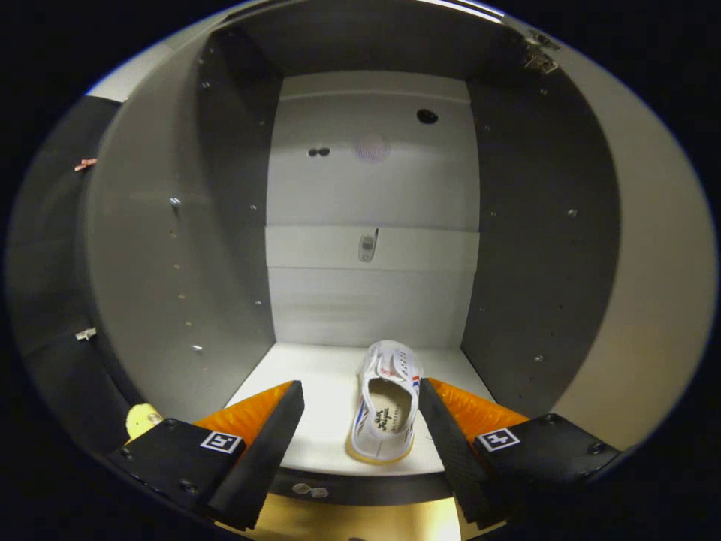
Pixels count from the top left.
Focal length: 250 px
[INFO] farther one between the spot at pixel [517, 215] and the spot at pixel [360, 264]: The spot at pixel [360, 264].
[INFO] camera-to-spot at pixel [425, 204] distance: 35.4 cm.
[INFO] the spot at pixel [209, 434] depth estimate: 6.1 cm.
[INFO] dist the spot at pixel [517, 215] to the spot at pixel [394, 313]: 25.6 cm.
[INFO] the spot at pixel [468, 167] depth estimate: 33.5 cm.
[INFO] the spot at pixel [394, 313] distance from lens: 39.6 cm.
